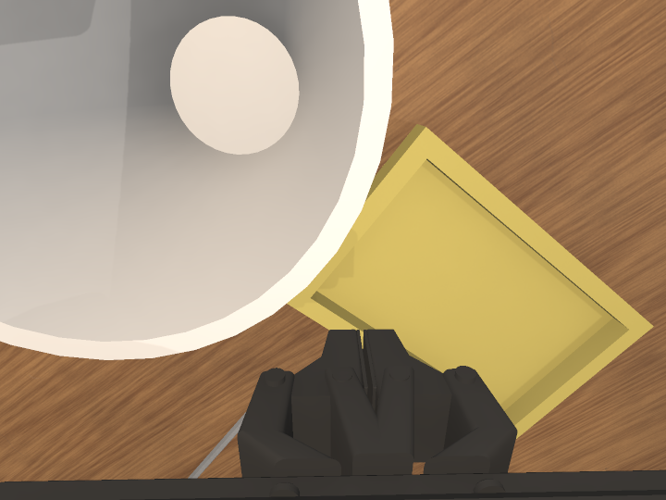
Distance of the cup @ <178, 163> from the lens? I'd estimate 11.1 cm.
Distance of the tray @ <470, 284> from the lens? I'd estimate 16.1 cm.
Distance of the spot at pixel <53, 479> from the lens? I'd estimate 19.6 cm.
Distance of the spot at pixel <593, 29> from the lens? I'd estimate 12.9 cm.
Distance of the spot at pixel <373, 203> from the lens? I'd estimate 13.5 cm.
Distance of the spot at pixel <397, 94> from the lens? I'd estimate 13.4 cm.
